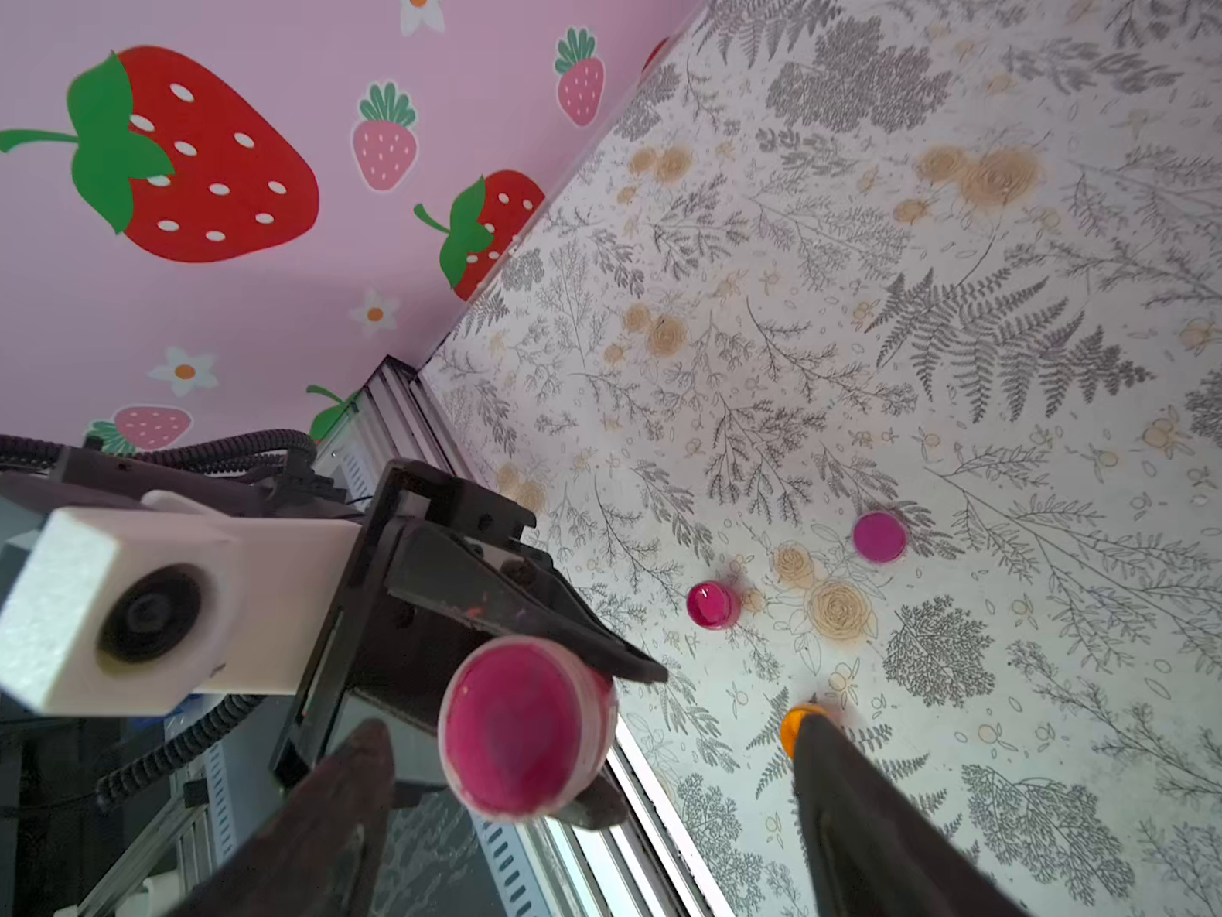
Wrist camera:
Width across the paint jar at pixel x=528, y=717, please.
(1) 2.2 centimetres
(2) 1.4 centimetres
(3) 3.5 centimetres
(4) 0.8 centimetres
(3) 3.5 centimetres
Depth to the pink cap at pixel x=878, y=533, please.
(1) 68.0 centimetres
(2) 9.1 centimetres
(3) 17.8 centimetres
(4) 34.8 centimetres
(4) 34.8 centimetres
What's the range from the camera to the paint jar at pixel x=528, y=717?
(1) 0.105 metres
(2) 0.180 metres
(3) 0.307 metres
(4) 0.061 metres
(1) 0.105 metres
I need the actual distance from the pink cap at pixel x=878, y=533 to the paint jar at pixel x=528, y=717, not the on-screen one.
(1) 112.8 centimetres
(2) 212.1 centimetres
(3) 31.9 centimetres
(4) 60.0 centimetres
(3) 31.9 centimetres
